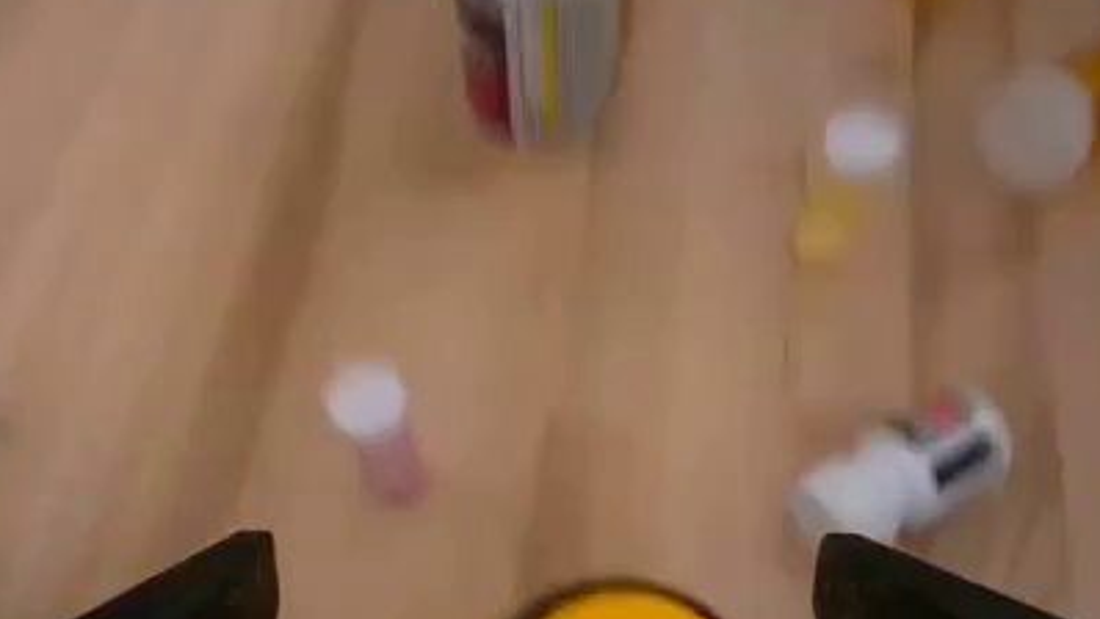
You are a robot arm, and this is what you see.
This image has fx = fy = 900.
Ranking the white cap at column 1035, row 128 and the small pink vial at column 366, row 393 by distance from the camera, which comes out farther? white cap
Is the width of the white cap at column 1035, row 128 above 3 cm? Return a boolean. true
